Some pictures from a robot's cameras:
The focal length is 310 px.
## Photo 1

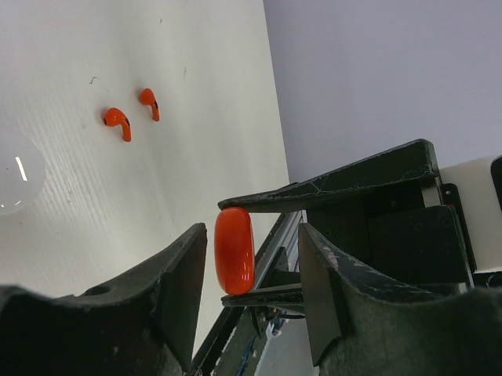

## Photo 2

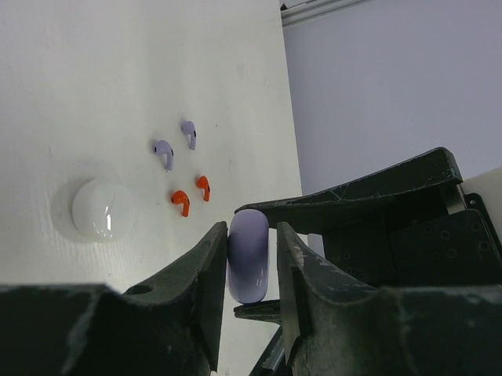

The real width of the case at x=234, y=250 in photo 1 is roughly 2cm.
